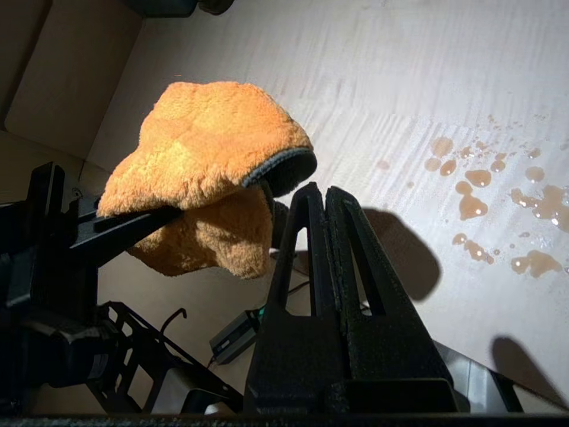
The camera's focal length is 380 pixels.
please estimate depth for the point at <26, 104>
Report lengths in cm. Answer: 68.3
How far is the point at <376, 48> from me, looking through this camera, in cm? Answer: 45.9
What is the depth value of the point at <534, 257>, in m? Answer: 0.313
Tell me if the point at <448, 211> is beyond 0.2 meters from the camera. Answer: yes
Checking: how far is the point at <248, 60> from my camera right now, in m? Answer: 0.588
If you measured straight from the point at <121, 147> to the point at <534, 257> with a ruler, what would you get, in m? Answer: 0.683
